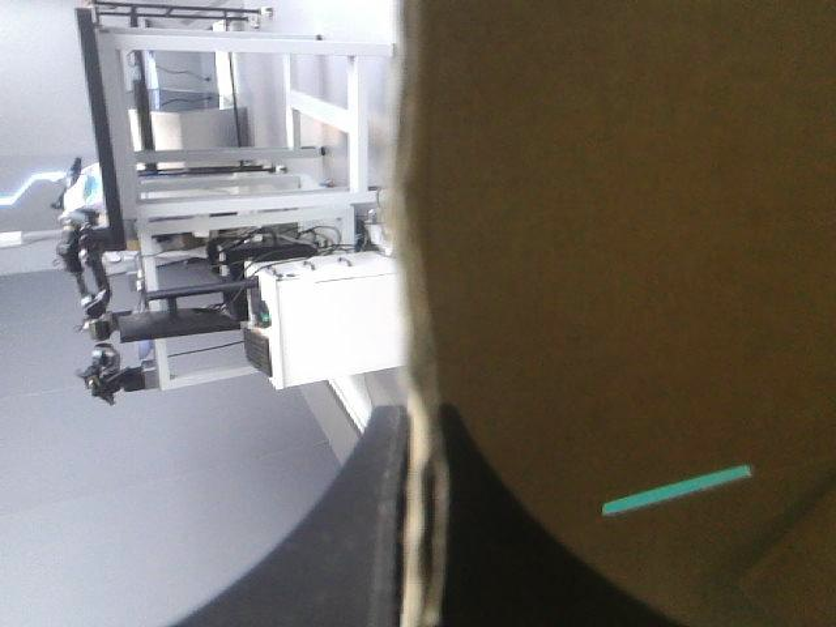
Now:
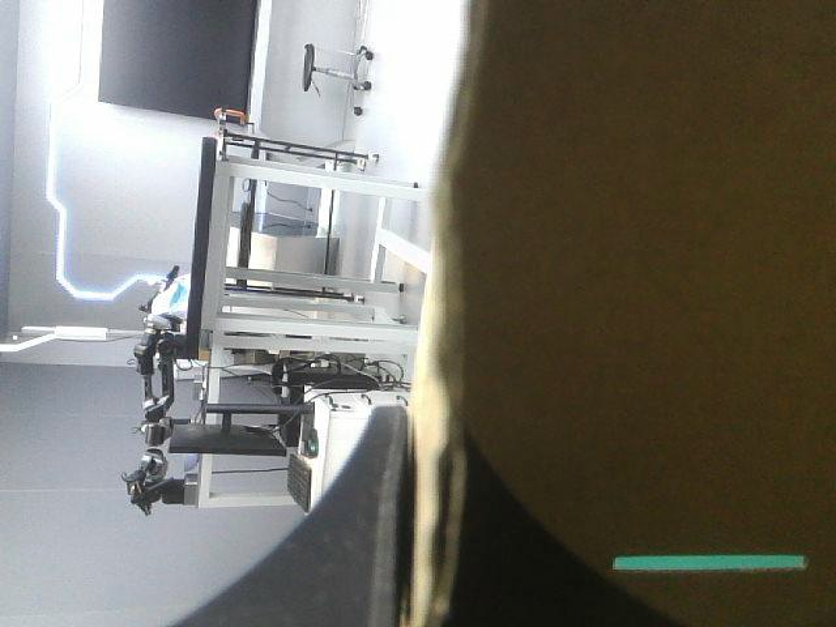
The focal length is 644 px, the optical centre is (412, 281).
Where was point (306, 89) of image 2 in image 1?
out of view
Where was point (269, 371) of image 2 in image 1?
[203, 253]
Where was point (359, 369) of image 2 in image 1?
[296, 238]
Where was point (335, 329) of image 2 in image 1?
[261, 202]
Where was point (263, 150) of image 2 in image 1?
[141, 17]
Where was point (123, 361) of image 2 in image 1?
[47, 263]
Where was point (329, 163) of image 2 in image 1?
[219, 24]
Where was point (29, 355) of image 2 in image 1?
out of view
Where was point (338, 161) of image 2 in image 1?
[228, 20]
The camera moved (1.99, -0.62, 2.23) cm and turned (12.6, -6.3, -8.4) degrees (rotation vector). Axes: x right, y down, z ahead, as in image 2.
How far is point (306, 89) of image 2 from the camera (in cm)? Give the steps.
Same point in image 1: out of view, so can't triangulate
Depth by eye ≈ 478.6 cm
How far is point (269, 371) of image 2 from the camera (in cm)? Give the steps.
Same point in image 1: (203, 253)
Lens distortion: small
With the camera's turn undone = (203, 253) rotated by (-12.6, 6.3, 8.4) degrees = (273, 369)
Disparity in x = 273 - 269 = 4 px, too small to triangulate
Depth by eye ≈ 313.2 cm
